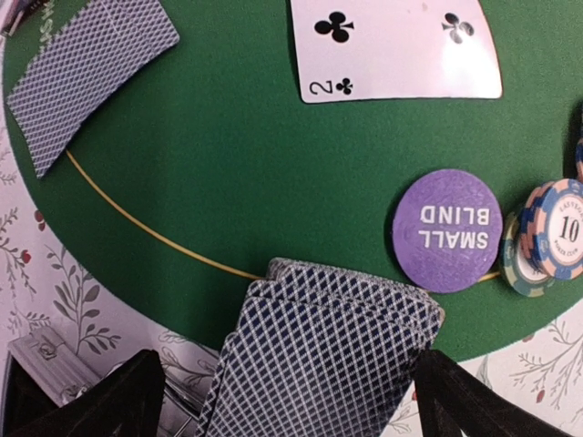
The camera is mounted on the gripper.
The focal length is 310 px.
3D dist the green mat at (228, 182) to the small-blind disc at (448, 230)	0.084 m.
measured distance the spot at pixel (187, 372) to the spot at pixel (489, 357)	0.137 m.
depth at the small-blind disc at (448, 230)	0.104 m.
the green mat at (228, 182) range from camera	0.116 m.
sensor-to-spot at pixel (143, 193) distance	0.120 m.
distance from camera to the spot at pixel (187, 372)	0.123 m.
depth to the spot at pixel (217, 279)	0.118 m.
